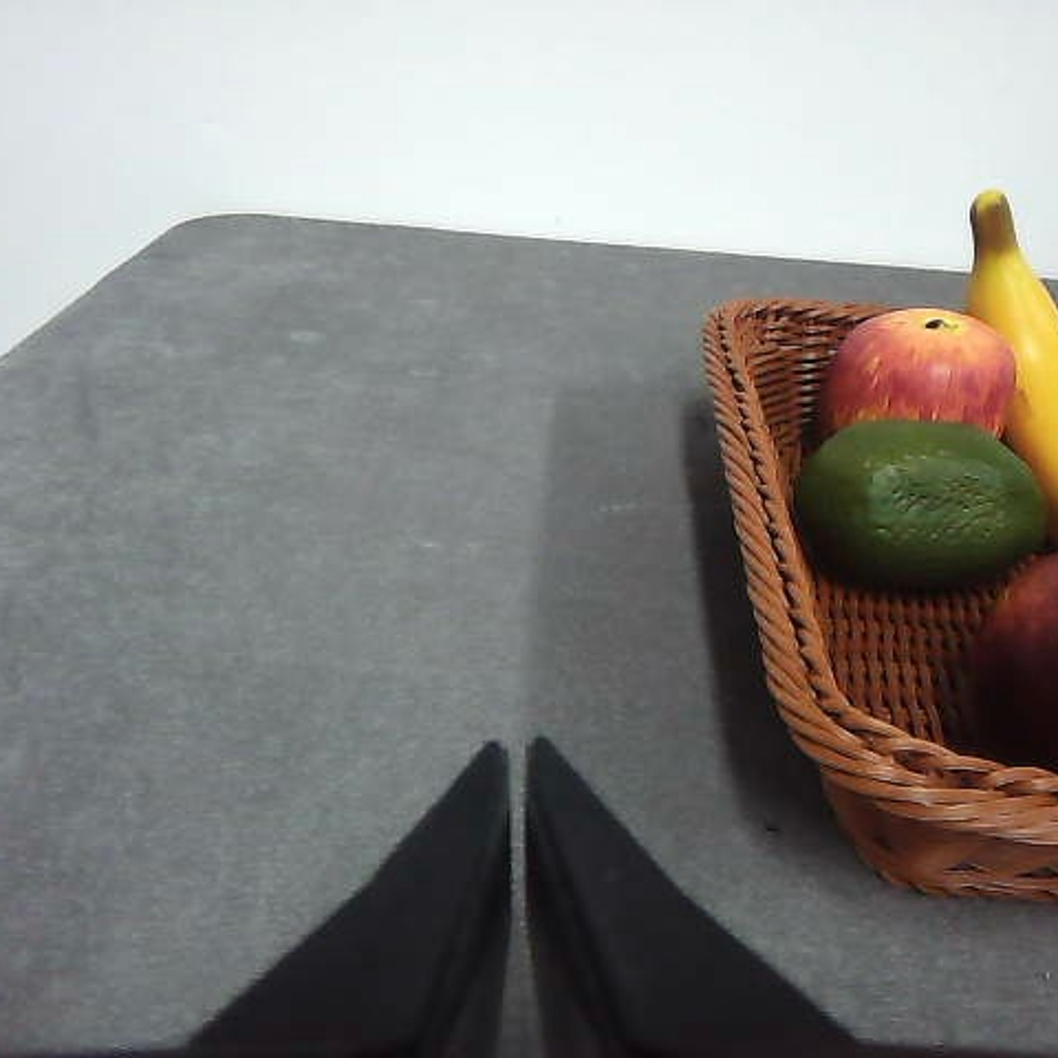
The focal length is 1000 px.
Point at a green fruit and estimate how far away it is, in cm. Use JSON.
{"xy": [907, 505], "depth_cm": 32.0}
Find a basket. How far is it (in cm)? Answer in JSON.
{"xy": [867, 666], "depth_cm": 31.3}
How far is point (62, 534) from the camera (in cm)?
36.0
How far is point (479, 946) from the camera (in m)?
0.093
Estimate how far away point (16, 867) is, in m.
0.242
